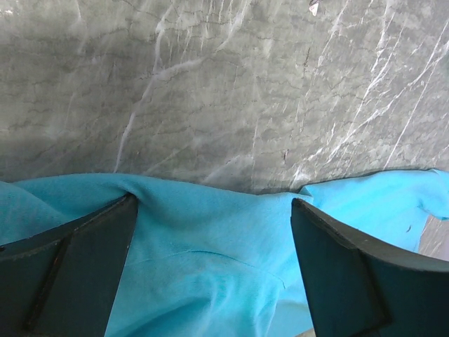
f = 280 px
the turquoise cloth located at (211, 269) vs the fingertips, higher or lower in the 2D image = lower
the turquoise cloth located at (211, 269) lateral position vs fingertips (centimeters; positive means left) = 0.2
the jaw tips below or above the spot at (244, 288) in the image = above
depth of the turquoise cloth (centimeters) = 18.7
